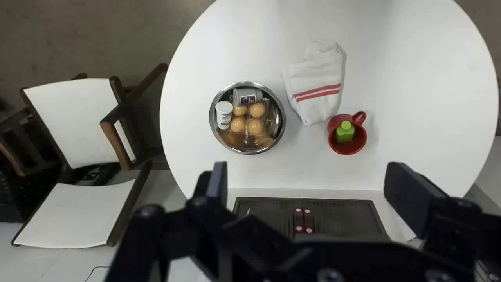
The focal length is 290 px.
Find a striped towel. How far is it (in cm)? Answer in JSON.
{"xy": [319, 76], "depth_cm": 73.4}
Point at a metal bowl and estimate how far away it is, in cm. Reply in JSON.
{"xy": [247, 152], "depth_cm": 78.2}
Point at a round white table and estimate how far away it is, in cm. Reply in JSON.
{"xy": [422, 97], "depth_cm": 72.8}
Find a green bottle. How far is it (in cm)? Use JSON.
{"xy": [344, 134], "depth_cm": 72.6}
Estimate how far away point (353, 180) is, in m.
0.851
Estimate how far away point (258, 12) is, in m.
0.706
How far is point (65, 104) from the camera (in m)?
1.361
